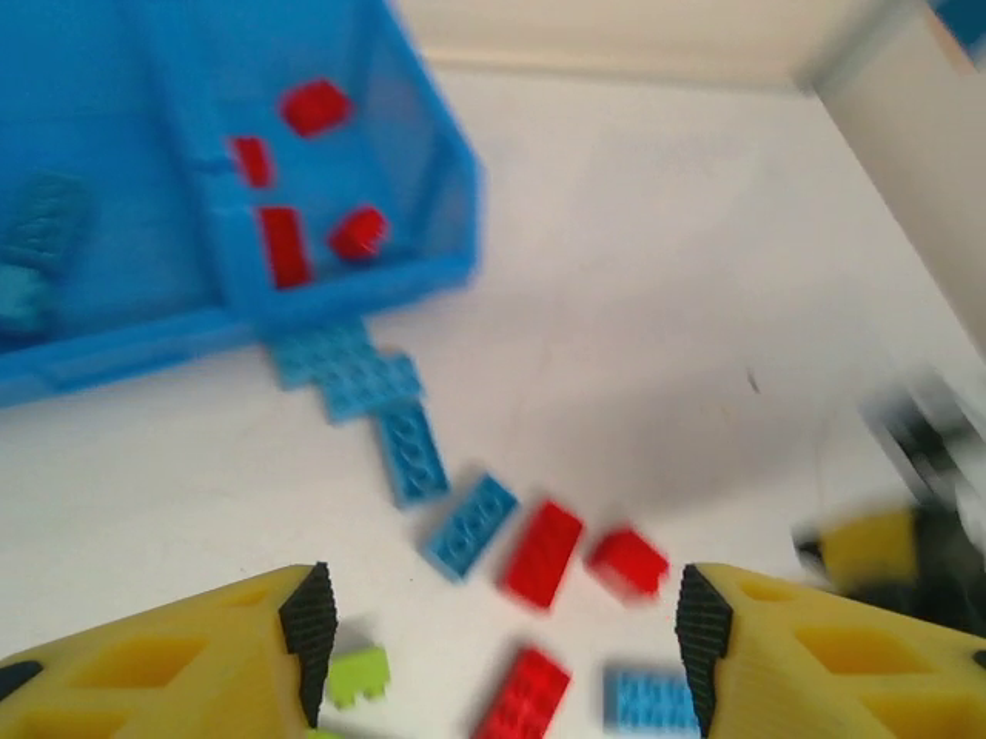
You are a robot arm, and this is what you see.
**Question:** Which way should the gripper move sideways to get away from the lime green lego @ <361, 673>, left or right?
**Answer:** right

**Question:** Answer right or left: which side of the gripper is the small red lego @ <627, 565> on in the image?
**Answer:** right

